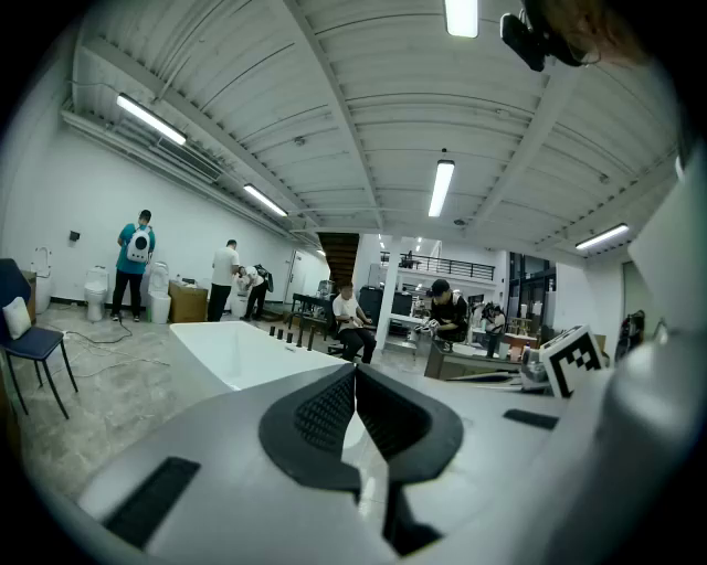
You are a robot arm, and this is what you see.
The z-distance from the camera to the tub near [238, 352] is 4.6 feet.
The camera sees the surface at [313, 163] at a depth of 7.4 feet.
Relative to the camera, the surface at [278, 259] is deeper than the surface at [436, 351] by 13.4 feet.
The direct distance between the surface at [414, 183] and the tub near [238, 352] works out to 10.7 feet.
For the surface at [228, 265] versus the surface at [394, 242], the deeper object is the surface at [394, 242].
